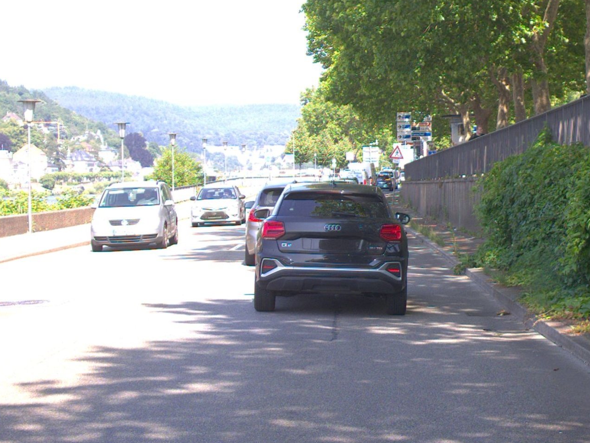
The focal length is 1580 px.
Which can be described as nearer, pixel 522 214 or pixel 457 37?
pixel 522 214

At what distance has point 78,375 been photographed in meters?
12.6

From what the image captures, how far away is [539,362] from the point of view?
13.5 metres

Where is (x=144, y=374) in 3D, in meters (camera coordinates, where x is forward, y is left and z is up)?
(12.71, 1.20, -1.21)

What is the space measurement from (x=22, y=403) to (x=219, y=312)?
7.65 meters

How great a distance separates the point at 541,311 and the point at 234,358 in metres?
4.97

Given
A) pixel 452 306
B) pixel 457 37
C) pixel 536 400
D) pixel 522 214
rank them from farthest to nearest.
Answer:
pixel 457 37 > pixel 522 214 > pixel 452 306 > pixel 536 400

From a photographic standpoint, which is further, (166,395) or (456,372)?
(456,372)

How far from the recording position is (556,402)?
36.7ft

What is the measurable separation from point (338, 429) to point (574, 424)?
4.97 feet

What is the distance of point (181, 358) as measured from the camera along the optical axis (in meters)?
13.8

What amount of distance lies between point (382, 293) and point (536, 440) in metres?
8.19

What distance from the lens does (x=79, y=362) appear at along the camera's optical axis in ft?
43.9

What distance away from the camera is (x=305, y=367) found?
13.1 meters

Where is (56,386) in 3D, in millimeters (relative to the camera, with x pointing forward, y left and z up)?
(11873, 1776, -1218)

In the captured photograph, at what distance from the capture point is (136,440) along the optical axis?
9.50 metres

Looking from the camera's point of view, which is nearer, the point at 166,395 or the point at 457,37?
the point at 166,395

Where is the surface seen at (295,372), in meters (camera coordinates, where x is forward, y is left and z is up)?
(12.83, -0.01, -1.21)

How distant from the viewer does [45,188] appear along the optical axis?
5038cm

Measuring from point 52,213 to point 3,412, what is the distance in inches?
1652

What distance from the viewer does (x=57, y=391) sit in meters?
11.6

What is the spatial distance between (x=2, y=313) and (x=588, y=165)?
7582mm

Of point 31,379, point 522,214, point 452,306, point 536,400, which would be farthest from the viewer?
point 522,214
